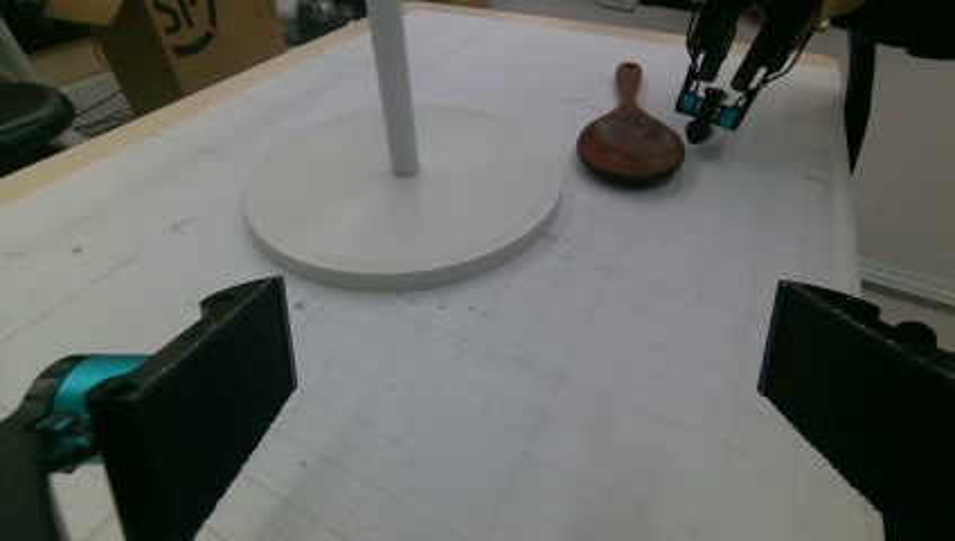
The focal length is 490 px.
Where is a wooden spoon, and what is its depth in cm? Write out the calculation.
Location: (631, 152)
Edges: (579, 156), (650, 116)
Size in pixels = √((650 − 579)² + (156 − 116)²) = 81 px
True size ≈ 5.6 cm
Depth = focal length × true size ÷ size in pixels = 490 × 5.6 ÷ 81 = 33.9 cm
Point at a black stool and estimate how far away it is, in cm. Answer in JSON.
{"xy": [37, 113], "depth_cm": 91.6}
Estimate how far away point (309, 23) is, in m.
2.412
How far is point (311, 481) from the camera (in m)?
0.180
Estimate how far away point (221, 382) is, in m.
0.072
